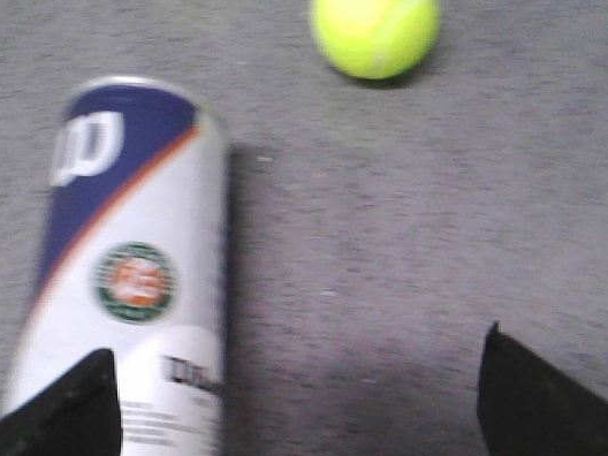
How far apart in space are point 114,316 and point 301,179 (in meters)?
0.141

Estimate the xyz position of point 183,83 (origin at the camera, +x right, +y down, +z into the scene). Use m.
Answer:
(-0.071, -0.086, 0.335)

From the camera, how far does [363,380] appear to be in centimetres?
25.2

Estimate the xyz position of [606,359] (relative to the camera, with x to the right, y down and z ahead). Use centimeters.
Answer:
(13.4, 5.9, 25.8)

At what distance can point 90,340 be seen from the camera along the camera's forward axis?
0.606ft

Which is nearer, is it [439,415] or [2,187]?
[439,415]

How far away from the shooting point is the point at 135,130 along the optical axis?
226 mm

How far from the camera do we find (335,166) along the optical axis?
30.7 cm

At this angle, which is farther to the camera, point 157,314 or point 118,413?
point 157,314

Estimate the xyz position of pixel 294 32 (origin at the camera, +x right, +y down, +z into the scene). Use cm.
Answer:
(-0.6, -12.2, 35.7)

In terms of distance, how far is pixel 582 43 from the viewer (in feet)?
1.158

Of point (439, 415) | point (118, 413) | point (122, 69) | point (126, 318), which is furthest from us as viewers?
point (122, 69)

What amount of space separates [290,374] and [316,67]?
0.610 feet

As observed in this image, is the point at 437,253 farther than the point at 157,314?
Yes

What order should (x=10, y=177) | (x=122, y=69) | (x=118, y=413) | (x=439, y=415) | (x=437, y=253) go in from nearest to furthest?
(x=118, y=413) < (x=439, y=415) < (x=437, y=253) < (x=10, y=177) < (x=122, y=69)

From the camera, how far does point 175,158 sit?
22.8cm

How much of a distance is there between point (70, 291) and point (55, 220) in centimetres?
3.6

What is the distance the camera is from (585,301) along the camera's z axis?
0.890 ft

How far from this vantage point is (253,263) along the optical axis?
0.915 ft

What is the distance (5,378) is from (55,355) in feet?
0.292

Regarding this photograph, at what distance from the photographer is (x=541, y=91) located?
0.334 meters

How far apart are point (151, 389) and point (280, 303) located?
0.313ft

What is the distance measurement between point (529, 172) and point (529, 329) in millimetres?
89
